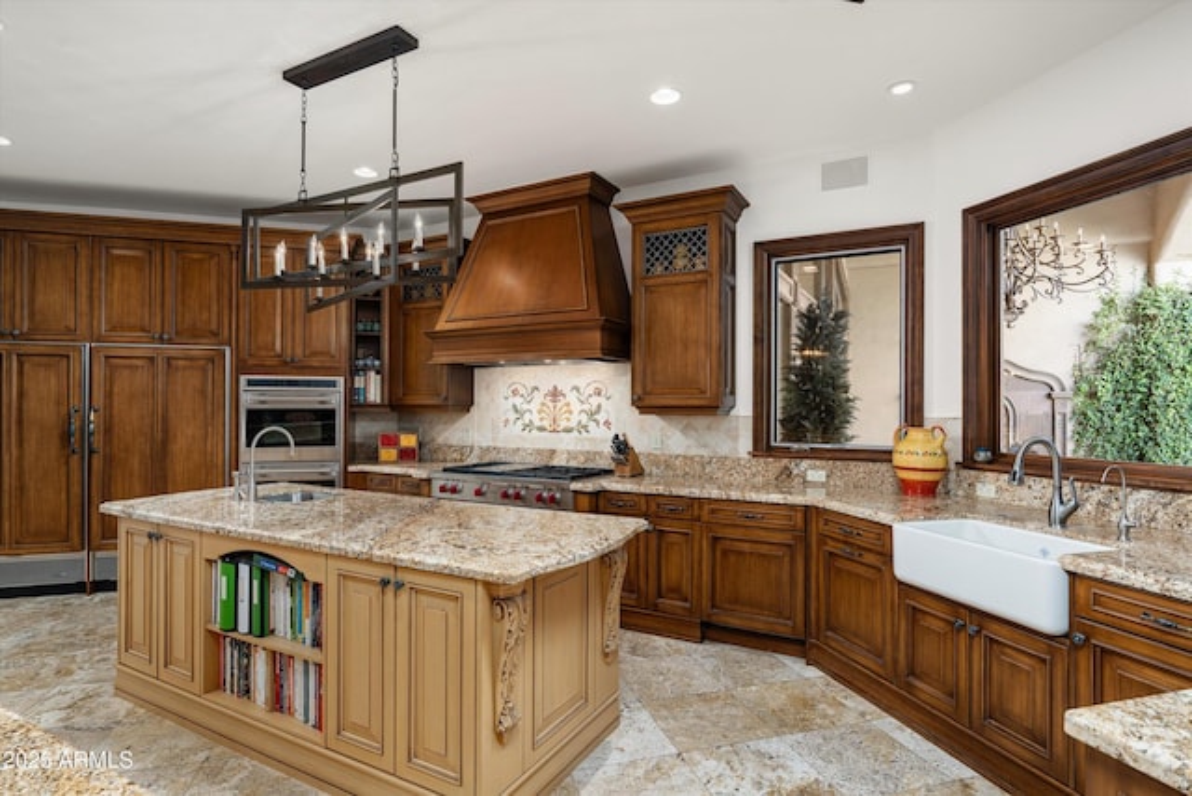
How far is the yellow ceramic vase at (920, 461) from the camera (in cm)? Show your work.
Edge pixels: (920, 426), (920, 497)
Actual span ~ 36.1 cm
Span in the image = 497 - 426 = 71 px
Focal length ~ 660 px
Distance from the camera = focal length * actual span / span in the image = 660 * 36.1 / 71 = 335.6 cm
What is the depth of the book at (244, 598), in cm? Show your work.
Edge pixels: (244, 562), (243, 634)
Actual span ~ 28.1 cm
Span in the image = sqrt((244 - 243)**2 + (634 - 562)**2) = 72 px
Distance from the camera = focal length * actual span / span in the image = 660 * 28.1 / 72 = 257.6 cm
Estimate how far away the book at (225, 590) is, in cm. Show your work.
Edge pixels: (226, 560), (225, 631)
Actual span ~ 28.0 cm
Span in the image = sqrt((226 - 225)**2 + (631 - 560)**2) = 71 px
Distance from the camera = focal length * actual span / span in the image = 660 * 28.0 / 71 = 260.3 cm
